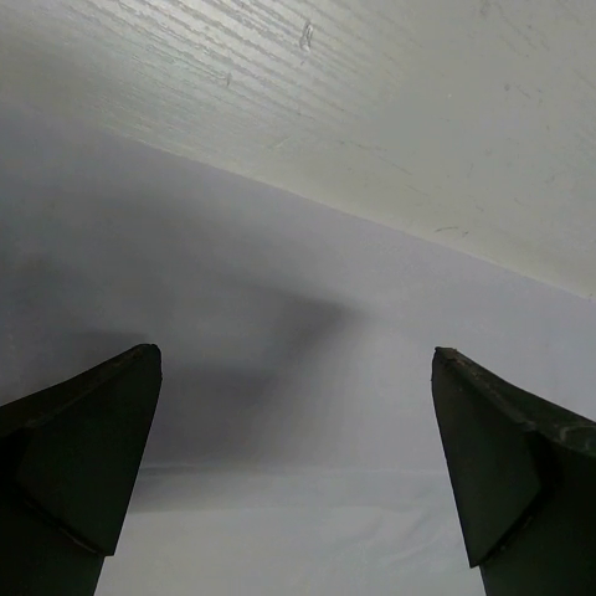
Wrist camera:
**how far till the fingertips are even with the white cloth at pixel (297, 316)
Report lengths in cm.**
2.7 centimeters.

